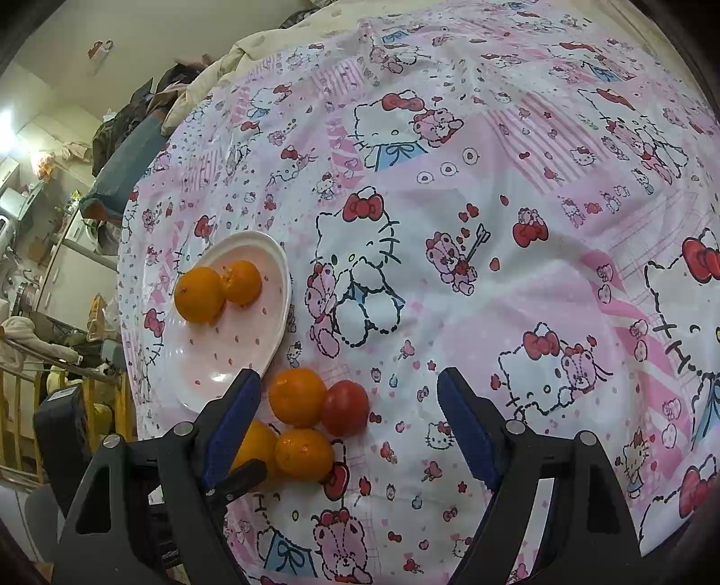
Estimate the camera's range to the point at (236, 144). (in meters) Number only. 0.391
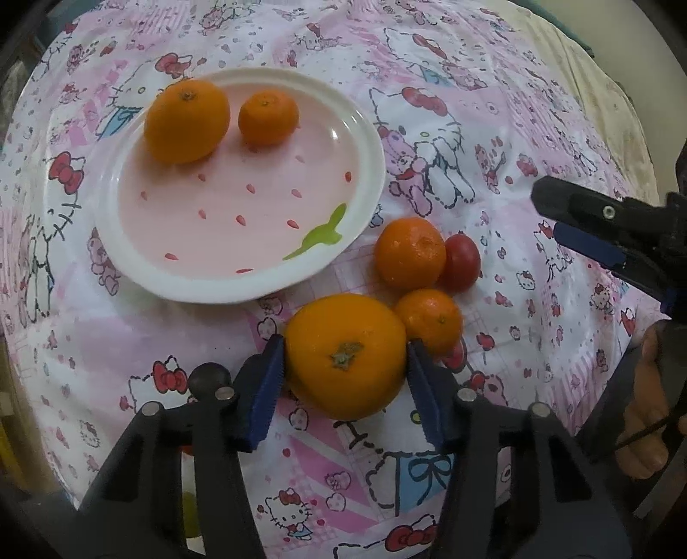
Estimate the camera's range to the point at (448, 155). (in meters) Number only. 0.190
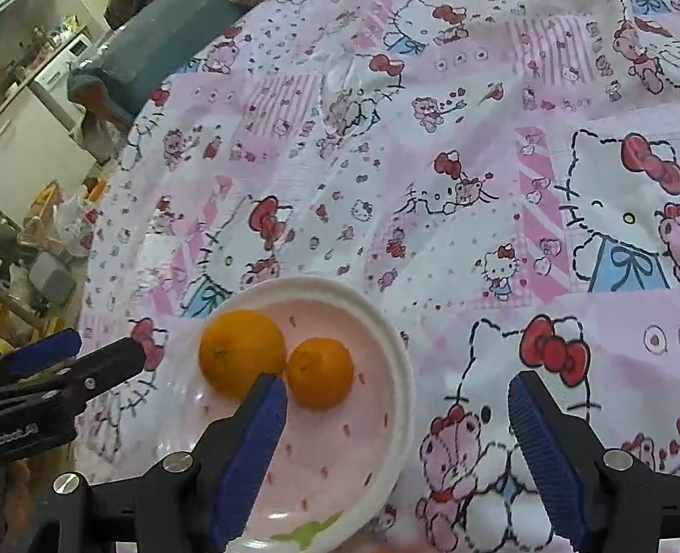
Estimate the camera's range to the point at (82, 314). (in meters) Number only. 0.435
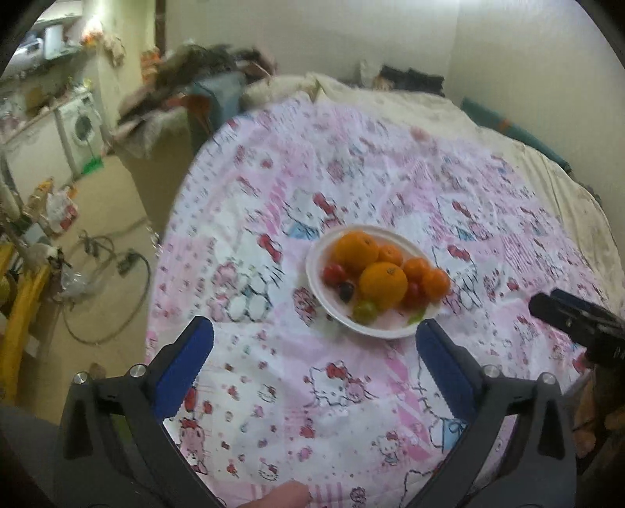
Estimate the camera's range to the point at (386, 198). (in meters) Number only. 0.468
